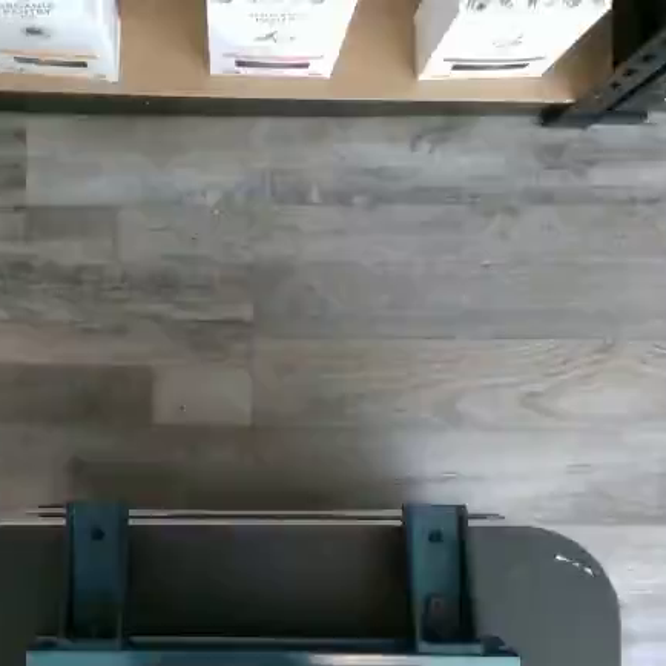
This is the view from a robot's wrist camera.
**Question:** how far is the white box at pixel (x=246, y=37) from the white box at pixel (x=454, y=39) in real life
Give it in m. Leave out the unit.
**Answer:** 0.179

